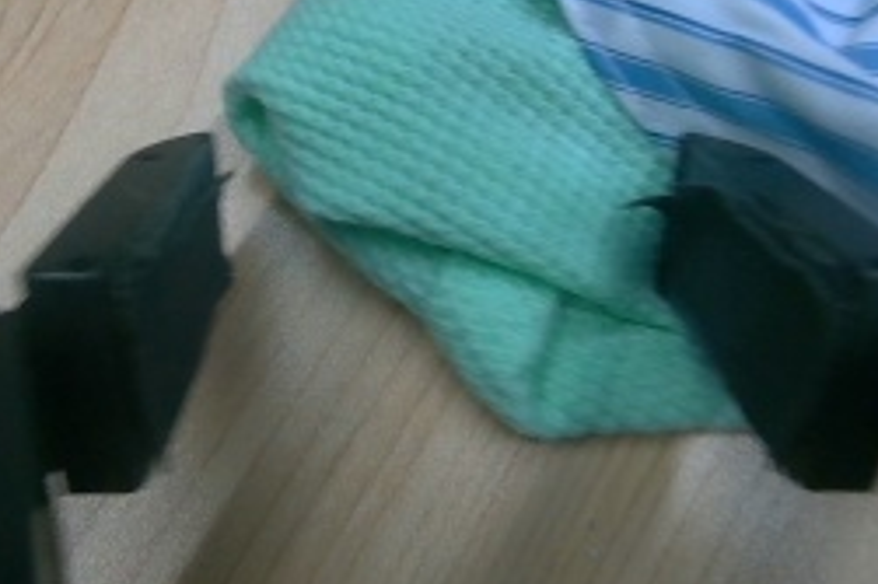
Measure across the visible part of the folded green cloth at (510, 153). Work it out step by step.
Real size ≈ 4.0 cm
Edges: (334, 244), (611, 102)
Size in pixels = √((611 − 334)² + (244 − 102)²) = 311 px
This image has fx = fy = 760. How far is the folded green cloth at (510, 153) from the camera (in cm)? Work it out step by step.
Depth = focal length × real size / size in pixels = 760 × 4.0 / 311 = 9.8 cm
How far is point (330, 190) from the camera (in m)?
0.09
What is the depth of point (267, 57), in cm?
9.7
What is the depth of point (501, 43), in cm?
9.5
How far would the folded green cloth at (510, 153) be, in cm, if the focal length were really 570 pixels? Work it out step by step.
Depth = focal length × real size / size in pixels = 570 × 4.0 / 311 = 7.3 cm
